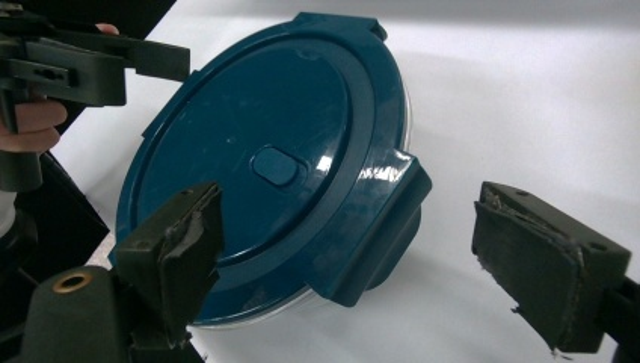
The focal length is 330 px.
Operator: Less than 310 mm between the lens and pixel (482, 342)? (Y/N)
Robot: Y.
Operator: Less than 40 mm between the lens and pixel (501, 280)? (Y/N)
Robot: N.
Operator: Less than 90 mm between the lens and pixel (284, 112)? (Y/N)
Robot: N.
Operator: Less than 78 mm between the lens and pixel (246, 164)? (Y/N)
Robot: N.
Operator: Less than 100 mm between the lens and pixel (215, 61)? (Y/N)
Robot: N.
